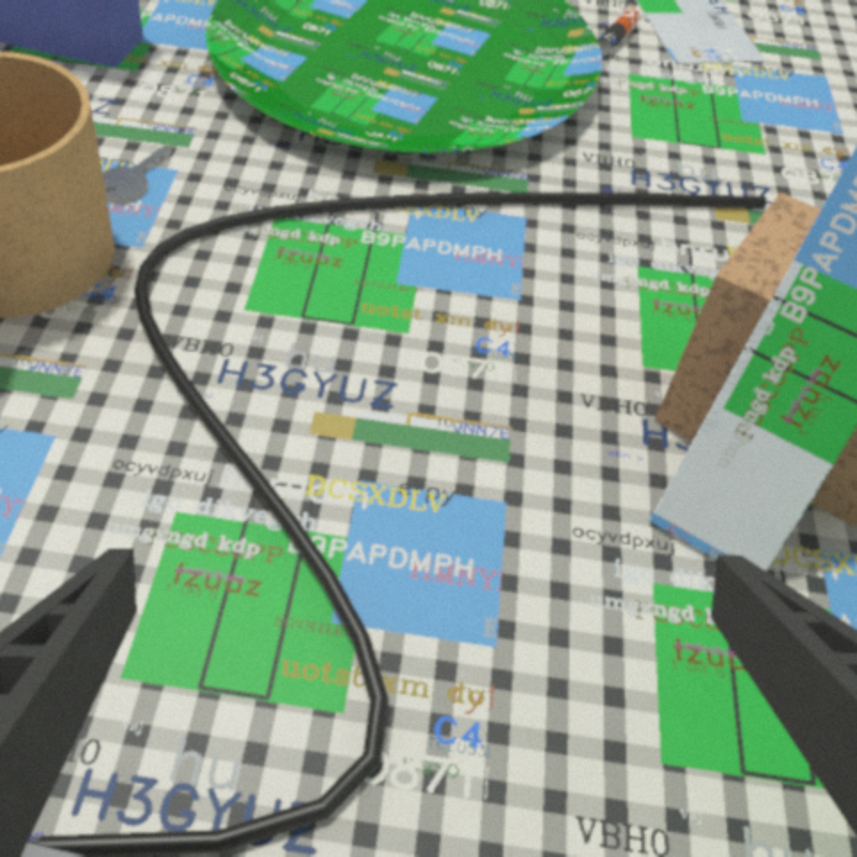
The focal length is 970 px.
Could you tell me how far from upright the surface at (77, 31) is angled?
0 deg
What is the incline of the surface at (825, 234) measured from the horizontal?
60 deg
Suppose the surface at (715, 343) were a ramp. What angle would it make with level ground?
90 deg
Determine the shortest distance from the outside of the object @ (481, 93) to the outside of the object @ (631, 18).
1 centimetre
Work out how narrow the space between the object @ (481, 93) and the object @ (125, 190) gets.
4 centimetres
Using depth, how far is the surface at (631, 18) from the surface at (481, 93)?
12 centimetres
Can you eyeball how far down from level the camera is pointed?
50 deg
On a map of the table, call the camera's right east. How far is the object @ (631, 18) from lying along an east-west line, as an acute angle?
60 deg
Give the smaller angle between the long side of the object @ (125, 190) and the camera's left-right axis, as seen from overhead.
61 deg
